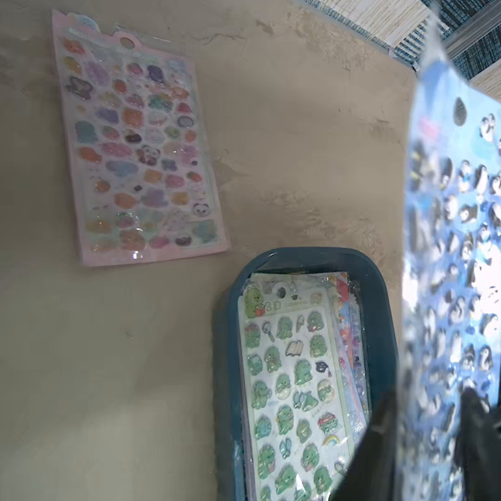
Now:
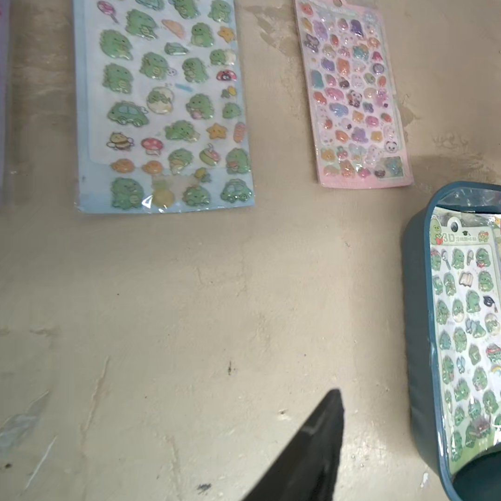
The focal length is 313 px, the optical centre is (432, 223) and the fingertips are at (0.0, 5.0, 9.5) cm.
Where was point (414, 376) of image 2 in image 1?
[222, 481]
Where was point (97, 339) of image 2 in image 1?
out of view
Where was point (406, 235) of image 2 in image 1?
[218, 310]
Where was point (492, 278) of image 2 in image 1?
[326, 341]
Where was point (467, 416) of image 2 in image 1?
out of view
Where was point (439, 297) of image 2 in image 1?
[256, 378]
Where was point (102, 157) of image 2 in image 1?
out of view
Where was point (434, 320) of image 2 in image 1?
[246, 408]
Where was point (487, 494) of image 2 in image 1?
out of view
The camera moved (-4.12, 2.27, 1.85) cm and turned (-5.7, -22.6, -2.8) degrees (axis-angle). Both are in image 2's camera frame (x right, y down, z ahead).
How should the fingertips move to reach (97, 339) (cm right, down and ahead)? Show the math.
Match in image 1: out of view, so can't triangulate
Estimated depth ≈ 18.7 cm
Right of the camera ≈ -20.1 cm
Down from the camera ≈ 6.6 cm
From the fingertips = (right, down, depth) - fingertips = (-20.1, 6.6, 18.7) - (0.0, 5.0, 9.5) = (-20.1, 1.6, 9.2) cm
Would the fingertips close on that exact spot? no
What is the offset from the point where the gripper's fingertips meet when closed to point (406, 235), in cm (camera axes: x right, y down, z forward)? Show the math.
Match in image 1: (218, 310)
Lens distortion: small
Without the rotation = (218, 310) rotated by (5.7, 22.6, 2.8) degrees = (367, 260)
Shift in x = 367 - 406 = -39 px
Pixels from centre = 367 - 432 = -65 px
Depth = (focal length × move right - pixels from centre × move ahead) / shift = (313 × (-4.12) - (-65) × 1.85) / (-39) = (-1289.56 - (-120.25)) / (-39) = -1169.31 / (-39) = 30.0 cm
Right of the camera ≈ -2.5 cm
Down from the camera ≈ 1.0 cm
From the fingertips = (right, down, depth) - fingertips = (-2.5, 1.0, 30.0) - (0.0, 5.0, 9.5) = (-2.5, -4.0, 20.5) cm
Would the fingertips close on that exact spot? no
